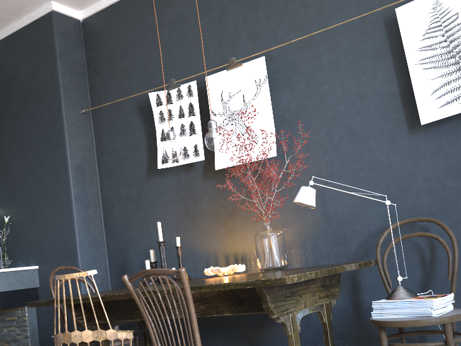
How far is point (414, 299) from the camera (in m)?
2.704
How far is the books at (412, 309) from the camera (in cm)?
271.3
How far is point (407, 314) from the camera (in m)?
2.706
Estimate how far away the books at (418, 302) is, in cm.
270.9
